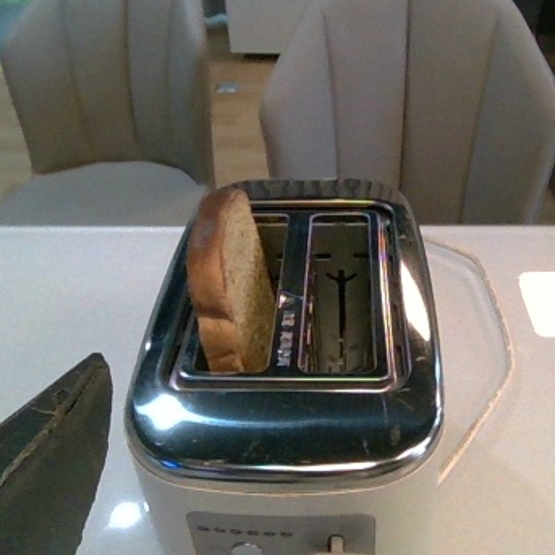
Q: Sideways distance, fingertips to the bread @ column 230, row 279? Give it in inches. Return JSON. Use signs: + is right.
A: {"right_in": -2.2}
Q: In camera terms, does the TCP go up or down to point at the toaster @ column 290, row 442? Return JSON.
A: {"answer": "down"}
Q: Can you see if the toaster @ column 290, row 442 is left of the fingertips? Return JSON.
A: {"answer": true}
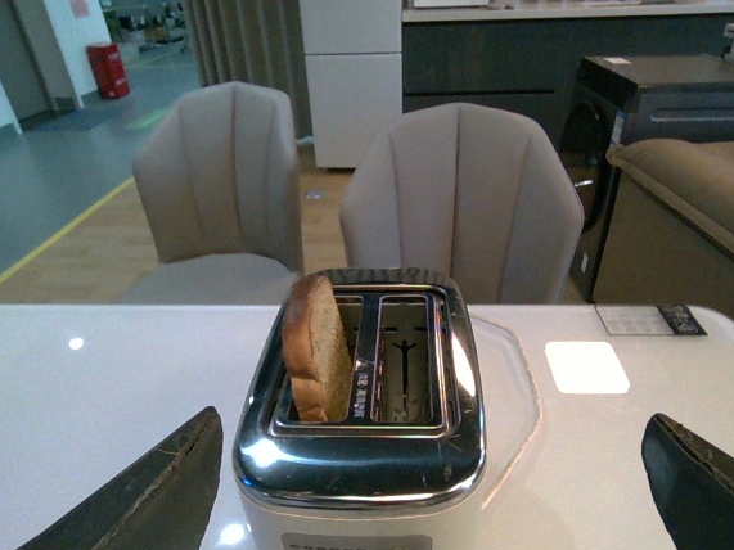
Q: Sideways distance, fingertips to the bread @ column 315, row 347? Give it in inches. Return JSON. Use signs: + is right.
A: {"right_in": -2.2}
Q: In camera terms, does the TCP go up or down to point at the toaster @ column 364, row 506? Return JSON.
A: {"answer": "down"}
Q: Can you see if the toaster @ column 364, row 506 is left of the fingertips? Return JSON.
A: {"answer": true}
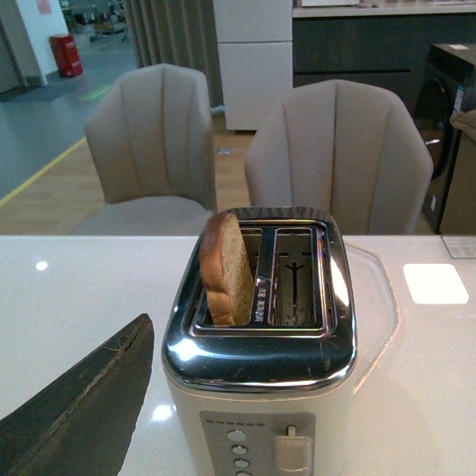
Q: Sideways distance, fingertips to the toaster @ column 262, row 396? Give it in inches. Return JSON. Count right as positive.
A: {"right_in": -0.9}
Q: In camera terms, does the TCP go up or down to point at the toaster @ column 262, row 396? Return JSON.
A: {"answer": "down"}
